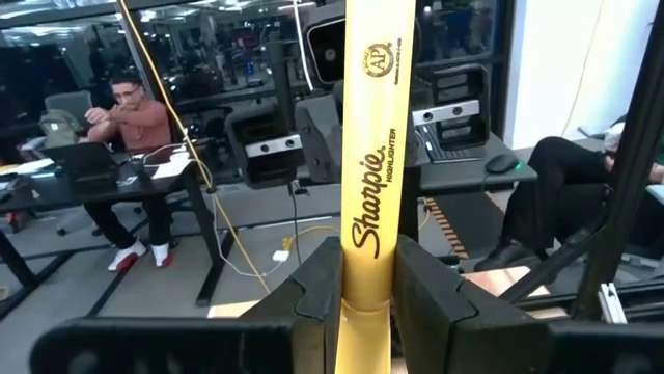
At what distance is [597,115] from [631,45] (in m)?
0.535

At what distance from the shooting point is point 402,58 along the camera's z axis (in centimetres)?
8.0

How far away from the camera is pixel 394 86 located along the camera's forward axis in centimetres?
8.1

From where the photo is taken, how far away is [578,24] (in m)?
2.511

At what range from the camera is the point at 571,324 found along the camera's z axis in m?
0.034

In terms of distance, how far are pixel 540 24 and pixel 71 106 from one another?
12.721 ft

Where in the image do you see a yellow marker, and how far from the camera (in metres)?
[375, 156], 0.084 metres

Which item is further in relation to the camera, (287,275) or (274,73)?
(287,275)

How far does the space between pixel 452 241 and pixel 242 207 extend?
5.743 ft

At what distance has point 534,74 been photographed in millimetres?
2786

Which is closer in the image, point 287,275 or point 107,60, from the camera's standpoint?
point 287,275

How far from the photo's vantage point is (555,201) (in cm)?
117.2

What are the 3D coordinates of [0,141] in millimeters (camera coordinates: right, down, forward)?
(-3262, -474, 3248)

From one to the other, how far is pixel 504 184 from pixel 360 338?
1030mm

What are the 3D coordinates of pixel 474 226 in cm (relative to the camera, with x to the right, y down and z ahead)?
(87.6, 22.9, 210.3)

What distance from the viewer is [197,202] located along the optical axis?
1.970 meters

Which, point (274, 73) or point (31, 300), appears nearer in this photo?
point (274, 73)

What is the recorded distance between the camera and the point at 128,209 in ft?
9.452
